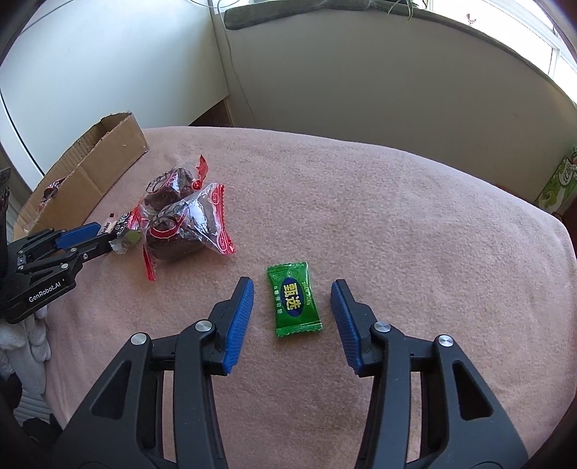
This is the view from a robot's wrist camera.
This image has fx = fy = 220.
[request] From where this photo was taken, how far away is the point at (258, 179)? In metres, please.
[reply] 0.188
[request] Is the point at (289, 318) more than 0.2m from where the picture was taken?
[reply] Nope
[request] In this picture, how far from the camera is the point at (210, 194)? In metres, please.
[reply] 0.151
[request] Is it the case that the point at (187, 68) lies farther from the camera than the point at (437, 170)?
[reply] Yep
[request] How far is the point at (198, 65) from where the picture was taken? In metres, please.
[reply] 0.488
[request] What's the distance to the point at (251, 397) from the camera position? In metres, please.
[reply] 0.093
